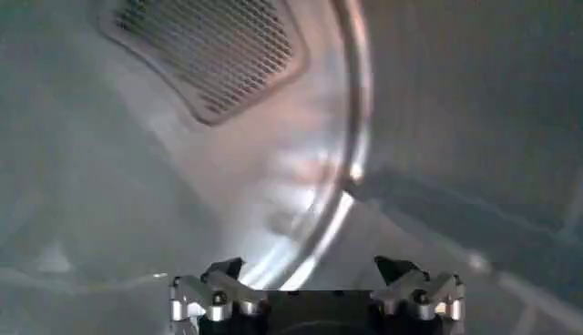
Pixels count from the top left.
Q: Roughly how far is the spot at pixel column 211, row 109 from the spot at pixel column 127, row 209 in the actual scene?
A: About 15.6 cm.
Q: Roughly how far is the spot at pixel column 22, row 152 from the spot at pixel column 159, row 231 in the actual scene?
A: About 16.2 cm.
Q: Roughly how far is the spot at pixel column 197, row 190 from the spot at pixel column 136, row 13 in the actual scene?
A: About 20.4 cm.
